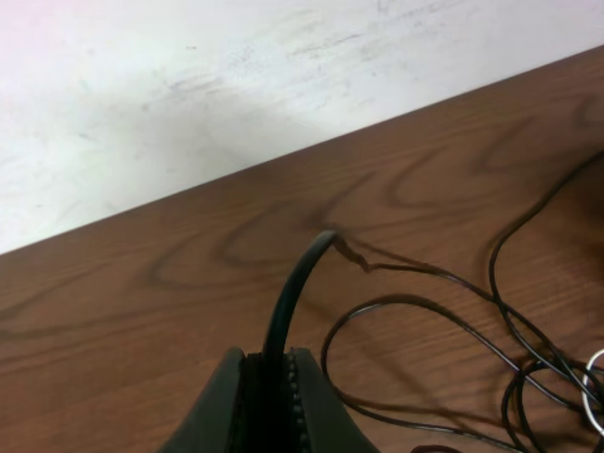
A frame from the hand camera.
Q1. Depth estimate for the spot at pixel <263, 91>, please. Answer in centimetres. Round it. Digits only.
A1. 41

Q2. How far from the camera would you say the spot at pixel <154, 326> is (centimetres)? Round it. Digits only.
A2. 43

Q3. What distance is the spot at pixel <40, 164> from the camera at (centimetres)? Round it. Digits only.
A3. 39

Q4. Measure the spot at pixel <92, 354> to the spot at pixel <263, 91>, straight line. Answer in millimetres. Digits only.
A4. 331

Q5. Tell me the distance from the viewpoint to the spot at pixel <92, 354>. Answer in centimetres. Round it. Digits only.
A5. 42

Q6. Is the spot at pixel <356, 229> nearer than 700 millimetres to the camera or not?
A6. Yes

